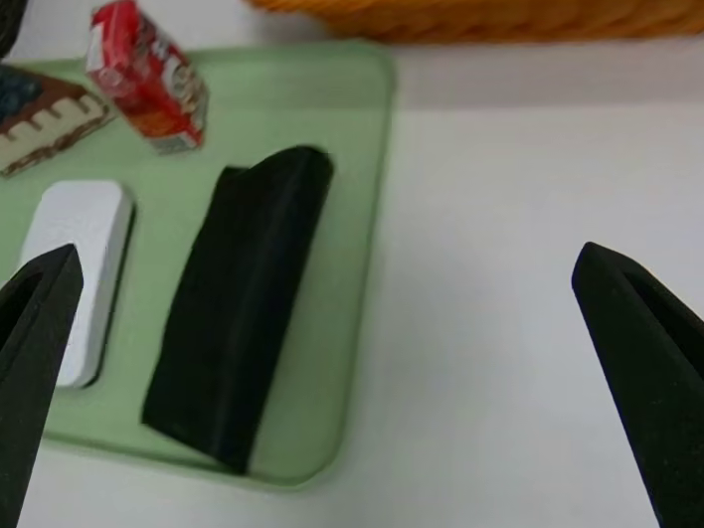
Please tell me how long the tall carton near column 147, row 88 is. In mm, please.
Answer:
98
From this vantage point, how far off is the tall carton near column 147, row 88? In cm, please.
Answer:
36.0
